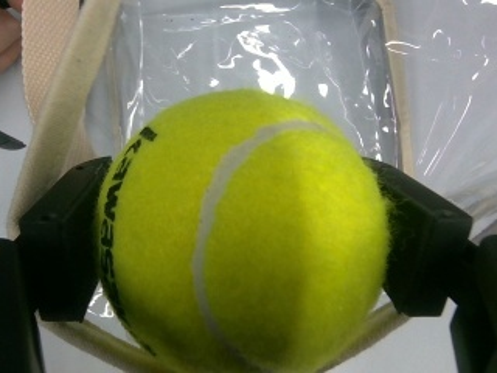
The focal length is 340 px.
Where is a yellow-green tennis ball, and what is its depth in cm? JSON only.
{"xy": [243, 221], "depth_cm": 6.1}
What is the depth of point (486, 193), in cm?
29.1
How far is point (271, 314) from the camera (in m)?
0.060
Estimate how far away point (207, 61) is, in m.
0.299
